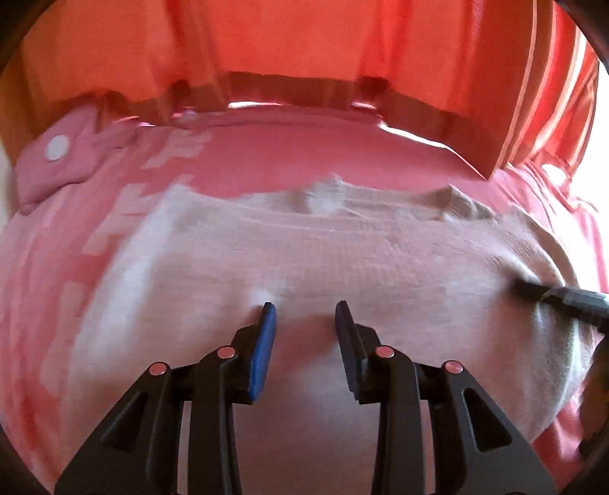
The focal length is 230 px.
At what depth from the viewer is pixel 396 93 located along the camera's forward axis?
322mm

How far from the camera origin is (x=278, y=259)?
0.514 ft

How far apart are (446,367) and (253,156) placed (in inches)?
11.28

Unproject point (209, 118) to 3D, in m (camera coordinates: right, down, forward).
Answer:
(-0.163, -0.225, 0.335)

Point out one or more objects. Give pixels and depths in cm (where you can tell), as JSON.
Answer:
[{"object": "small cream knit garment", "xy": [342, 259], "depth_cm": 16.3}, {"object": "pink blanket", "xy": [61, 243]}, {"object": "white snap", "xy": [57, 149]}]

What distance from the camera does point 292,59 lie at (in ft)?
0.926

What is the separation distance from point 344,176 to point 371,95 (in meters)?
0.278

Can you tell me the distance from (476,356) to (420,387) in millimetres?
96

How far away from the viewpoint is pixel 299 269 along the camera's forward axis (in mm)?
153

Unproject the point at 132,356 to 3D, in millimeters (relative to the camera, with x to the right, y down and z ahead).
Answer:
(-95, 59, 93)

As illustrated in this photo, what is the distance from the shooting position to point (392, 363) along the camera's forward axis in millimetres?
70

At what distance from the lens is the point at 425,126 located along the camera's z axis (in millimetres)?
350

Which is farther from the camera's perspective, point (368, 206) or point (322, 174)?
point (322, 174)

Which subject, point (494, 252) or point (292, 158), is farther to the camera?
point (292, 158)

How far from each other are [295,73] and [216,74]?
5.19 inches

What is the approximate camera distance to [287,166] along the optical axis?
263 millimetres

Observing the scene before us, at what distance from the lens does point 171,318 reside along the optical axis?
11.5 centimetres

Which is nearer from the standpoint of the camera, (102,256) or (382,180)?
(102,256)
